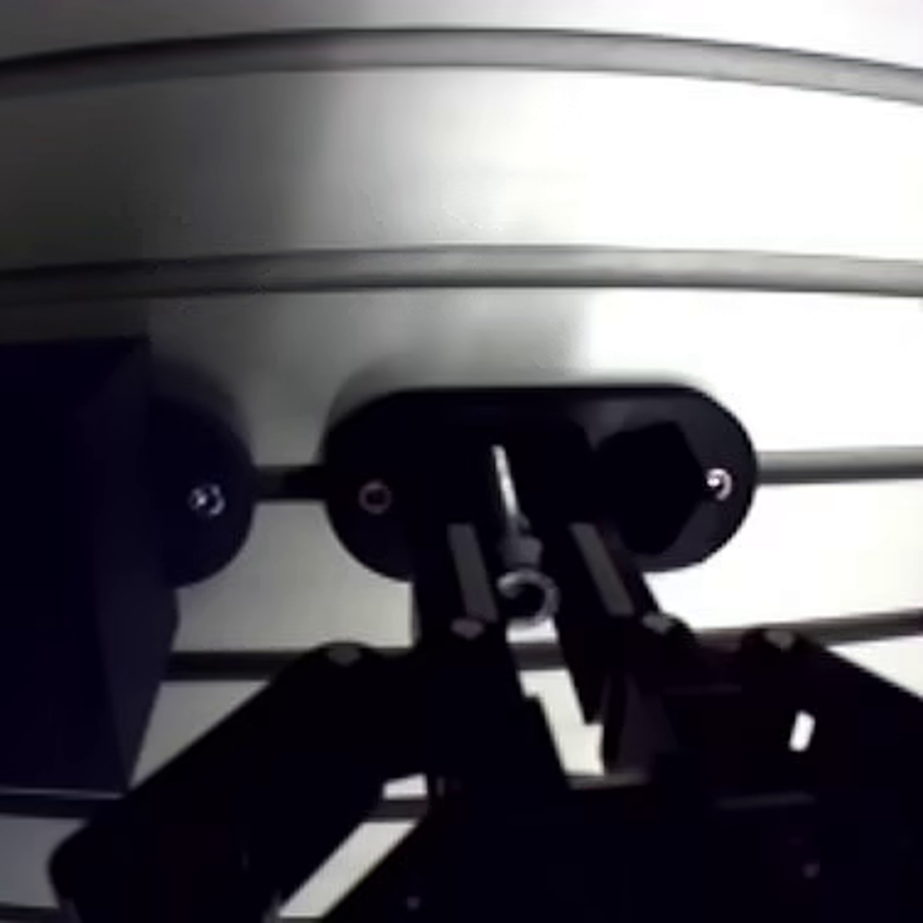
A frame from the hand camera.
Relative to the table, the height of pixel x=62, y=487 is 7 centimeters.
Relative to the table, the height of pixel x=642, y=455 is 2 centimeters.
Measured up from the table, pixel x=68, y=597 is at 7 centimeters.
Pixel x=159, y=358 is 0 centimeters above the table.
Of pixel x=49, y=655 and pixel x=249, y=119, pixel x=249, y=119 is lower.
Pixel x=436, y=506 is 2 centimeters above the table.
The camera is 21 centimeters above the table.
